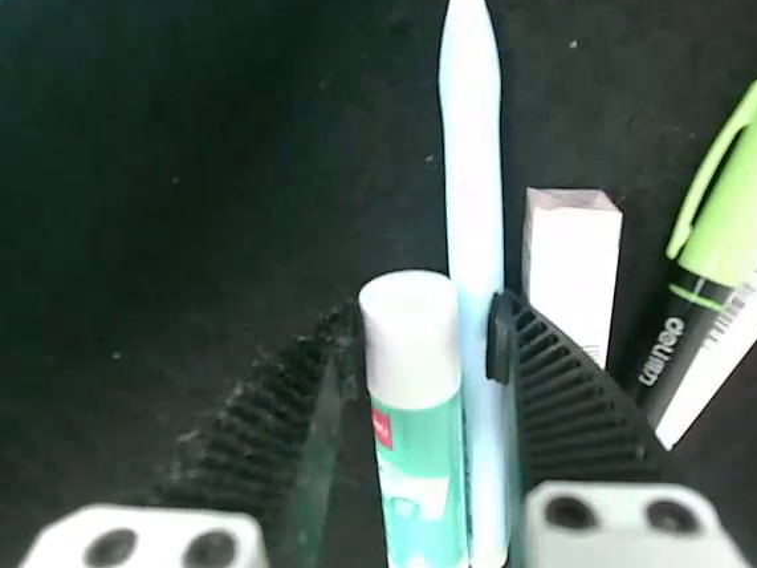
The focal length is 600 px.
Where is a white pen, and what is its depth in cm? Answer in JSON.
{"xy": [469, 71], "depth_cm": 11.1}
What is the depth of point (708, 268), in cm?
12.4
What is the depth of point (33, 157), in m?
0.120
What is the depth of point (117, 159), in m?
0.121
